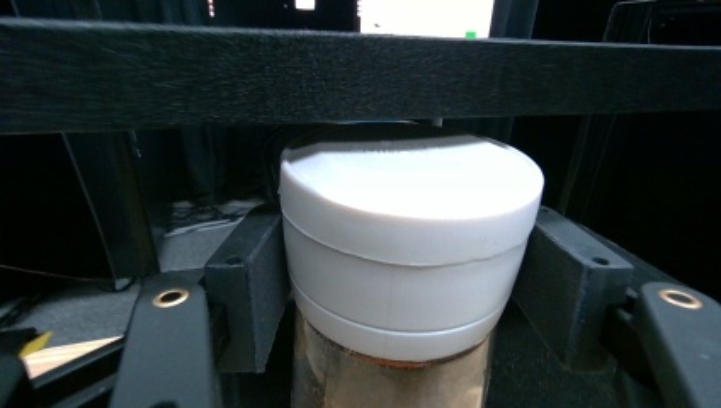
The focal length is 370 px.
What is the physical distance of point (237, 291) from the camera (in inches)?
2.83

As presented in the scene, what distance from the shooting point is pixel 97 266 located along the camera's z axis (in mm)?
1306

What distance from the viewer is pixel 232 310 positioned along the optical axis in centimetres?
7.3

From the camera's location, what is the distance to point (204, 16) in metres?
1.737

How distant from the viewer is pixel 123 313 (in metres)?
1.258

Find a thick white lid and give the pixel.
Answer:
(410, 230)

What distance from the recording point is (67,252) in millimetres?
1244
